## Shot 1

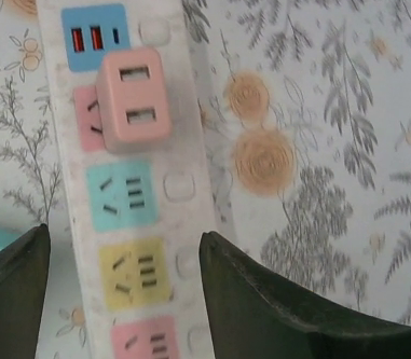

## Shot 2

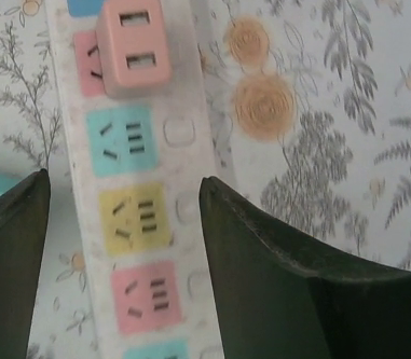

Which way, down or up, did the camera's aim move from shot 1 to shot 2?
Down.

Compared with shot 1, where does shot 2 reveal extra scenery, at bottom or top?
Bottom.

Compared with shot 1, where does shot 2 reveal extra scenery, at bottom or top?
Bottom.

